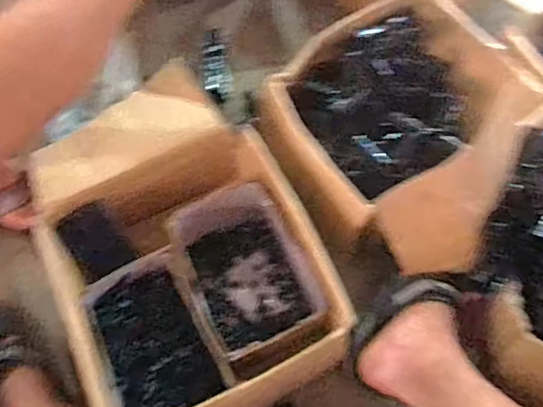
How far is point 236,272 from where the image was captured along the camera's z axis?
2.648 ft

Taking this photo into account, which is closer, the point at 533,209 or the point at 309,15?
the point at 533,209

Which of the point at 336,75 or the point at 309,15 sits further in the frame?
the point at 309,15

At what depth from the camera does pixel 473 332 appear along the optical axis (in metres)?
0.722

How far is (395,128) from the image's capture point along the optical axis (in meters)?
0.800

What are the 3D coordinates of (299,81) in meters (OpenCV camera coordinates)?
(0.041, -0.177, 0.808)

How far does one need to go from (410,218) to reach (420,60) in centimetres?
30.2

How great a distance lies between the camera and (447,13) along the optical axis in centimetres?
85.2

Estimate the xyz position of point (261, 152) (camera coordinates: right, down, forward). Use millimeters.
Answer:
(-14, -69, 753)

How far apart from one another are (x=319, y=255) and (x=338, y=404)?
19.5 centimetres

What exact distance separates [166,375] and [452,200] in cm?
40.0

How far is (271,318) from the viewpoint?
0.763 m

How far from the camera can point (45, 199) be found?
735mm

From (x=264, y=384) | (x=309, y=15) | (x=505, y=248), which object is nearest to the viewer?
(x=264, y=384)

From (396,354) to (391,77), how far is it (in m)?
0.398

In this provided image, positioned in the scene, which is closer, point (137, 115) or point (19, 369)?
point (19, 369)

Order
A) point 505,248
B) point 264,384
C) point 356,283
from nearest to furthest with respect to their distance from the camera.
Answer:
1. point 264,384
2. point 505,248
3. point 356,283

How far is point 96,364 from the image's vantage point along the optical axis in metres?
0.638

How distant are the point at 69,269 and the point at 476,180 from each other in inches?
19.94

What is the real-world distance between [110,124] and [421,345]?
52.0 cm

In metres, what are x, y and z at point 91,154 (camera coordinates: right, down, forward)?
(-0.253, -0.069, 0.783)

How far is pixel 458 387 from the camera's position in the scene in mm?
621

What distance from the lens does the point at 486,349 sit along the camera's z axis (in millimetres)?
702
